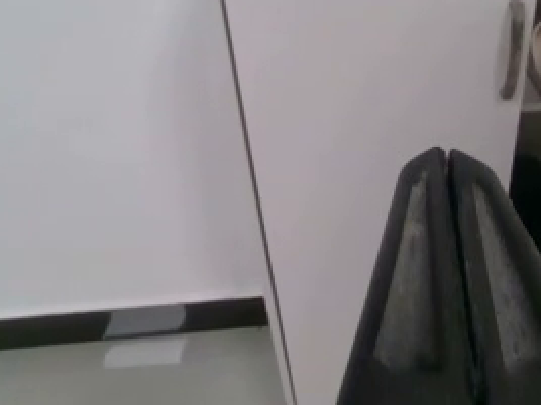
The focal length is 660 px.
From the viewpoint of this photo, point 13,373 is 995 mm away.
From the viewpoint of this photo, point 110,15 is 686 mm away.
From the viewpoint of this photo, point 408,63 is 458 mm away.
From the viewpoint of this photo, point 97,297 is 984 mm away.
